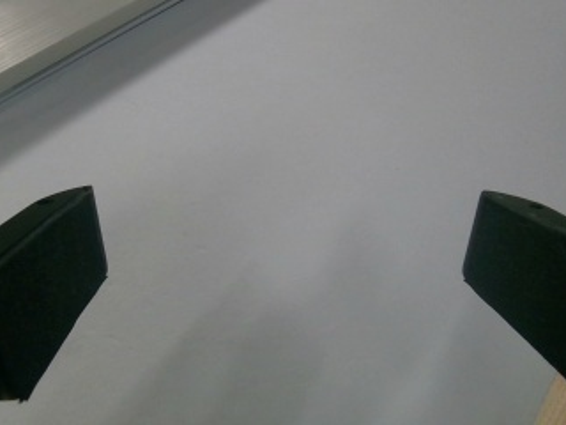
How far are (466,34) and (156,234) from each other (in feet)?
0.717

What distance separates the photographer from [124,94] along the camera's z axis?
0.201m

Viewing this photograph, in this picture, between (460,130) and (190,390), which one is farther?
(460,130)

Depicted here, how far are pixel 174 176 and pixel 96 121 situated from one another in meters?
0.058

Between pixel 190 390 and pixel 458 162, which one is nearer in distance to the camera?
pixel 190 390

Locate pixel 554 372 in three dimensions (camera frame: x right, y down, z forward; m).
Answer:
(0.090, 0.053, 0.133)

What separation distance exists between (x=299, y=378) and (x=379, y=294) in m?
0.043

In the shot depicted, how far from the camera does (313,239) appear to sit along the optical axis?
0.514 ft

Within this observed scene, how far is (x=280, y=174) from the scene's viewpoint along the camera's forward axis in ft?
0.574

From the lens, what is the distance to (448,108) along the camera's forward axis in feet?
0.666

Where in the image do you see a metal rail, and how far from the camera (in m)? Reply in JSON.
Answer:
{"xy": [16, 71], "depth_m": 0.191}

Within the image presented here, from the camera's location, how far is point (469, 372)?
131 millimetres

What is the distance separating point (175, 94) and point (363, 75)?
0.340ft

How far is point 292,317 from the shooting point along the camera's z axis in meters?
0.139

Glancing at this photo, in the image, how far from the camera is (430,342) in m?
0.136

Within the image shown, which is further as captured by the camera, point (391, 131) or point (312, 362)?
point (391, 131)

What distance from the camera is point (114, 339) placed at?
13.1cm

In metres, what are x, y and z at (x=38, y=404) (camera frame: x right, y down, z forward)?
(-0.079, 0.062, 0.118)
